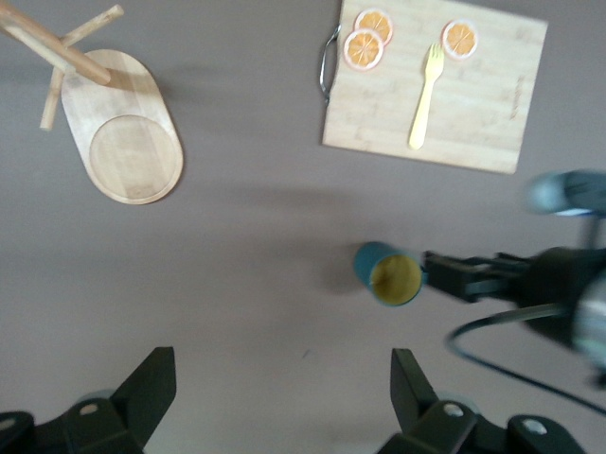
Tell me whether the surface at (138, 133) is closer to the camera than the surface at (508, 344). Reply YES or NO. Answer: YES.
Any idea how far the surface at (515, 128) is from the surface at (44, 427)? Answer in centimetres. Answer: Close to 68.5 cm.
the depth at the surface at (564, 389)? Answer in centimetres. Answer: Around 71.9 cm.
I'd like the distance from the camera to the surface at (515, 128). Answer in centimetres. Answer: I'd estimate 59.8 cm.
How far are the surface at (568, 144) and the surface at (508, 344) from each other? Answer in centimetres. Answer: Around 37.7 cm.
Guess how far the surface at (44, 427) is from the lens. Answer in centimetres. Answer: Looks like 10.8 cm.
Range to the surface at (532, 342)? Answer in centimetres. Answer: Approximately 69.1 cm.
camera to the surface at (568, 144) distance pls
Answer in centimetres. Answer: Its depth is about 63.4 cm.
